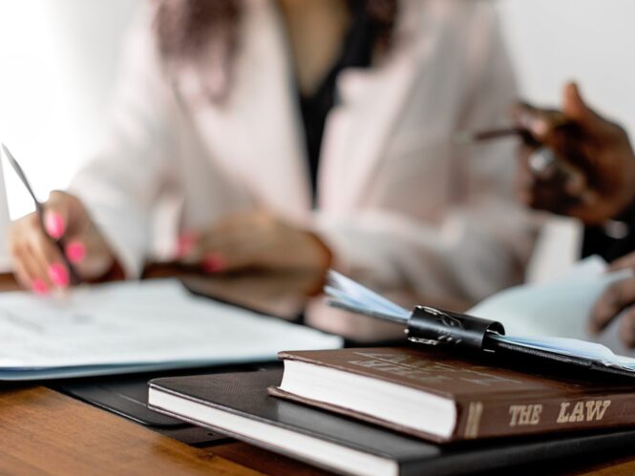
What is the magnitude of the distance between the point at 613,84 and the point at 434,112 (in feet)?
1.32

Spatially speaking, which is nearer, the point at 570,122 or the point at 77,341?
the point at 77,341

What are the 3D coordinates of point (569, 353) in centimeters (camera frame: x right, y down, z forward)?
(13, 6, 45)

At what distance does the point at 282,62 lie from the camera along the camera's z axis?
5.80 feet

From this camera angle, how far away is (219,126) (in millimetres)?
1815

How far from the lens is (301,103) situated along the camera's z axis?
1.81 m

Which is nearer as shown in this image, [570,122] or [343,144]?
[570,122]

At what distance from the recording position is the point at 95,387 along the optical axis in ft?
1.96

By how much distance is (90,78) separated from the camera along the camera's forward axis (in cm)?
267

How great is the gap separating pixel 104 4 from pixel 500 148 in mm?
1461

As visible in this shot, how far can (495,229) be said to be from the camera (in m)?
1.65

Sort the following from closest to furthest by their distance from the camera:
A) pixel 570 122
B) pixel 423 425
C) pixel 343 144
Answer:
1. pixel 423 425
2. pixel 570 122
3. pixel 343 144

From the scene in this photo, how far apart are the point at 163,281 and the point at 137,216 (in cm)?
56

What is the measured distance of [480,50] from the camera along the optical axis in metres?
1.75

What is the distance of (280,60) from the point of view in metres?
1.77

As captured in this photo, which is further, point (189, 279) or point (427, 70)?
point (427, 70)

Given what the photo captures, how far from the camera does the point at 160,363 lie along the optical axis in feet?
2.11

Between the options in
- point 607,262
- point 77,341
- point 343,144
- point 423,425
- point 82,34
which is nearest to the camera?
point 423,425

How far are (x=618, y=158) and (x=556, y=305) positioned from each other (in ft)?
0.99

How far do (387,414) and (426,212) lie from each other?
1359 millimetres

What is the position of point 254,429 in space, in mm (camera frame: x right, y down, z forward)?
(-31, 93, 435)

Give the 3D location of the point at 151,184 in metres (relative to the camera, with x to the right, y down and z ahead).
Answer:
(-0.34, -0.11, 1.81)

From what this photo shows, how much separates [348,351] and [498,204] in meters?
1.26
